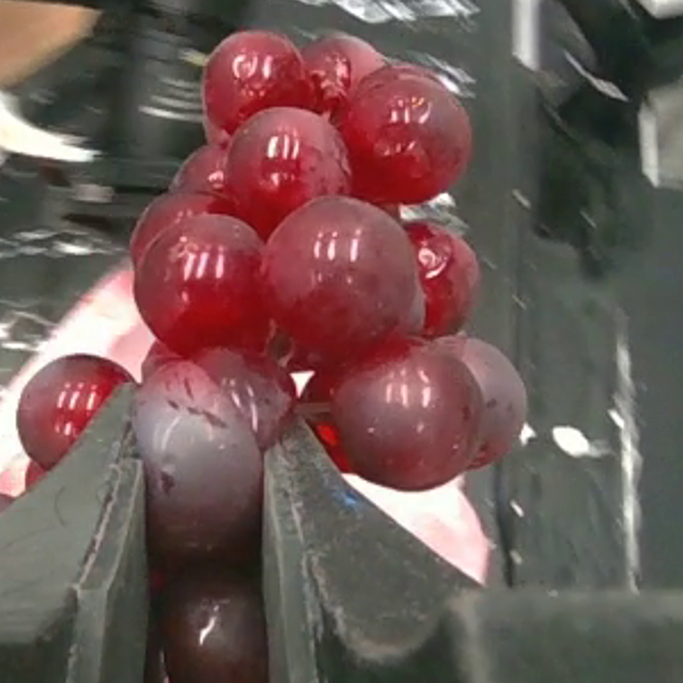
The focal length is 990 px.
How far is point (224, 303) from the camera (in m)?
0.136
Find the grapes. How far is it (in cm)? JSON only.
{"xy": [308, 278], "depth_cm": 13.2}
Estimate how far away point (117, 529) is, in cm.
9.3
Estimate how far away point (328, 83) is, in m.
0.170
